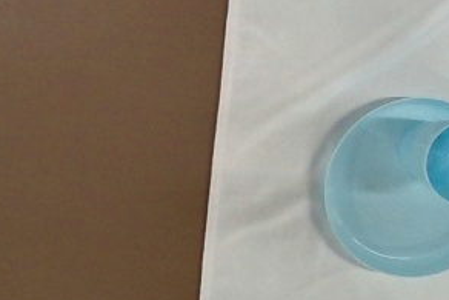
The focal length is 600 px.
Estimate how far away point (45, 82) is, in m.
0.602
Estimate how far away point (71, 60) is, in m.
0.599
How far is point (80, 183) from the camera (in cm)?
61.5
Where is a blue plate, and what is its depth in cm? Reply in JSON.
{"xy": [395, 225], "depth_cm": 61.0}
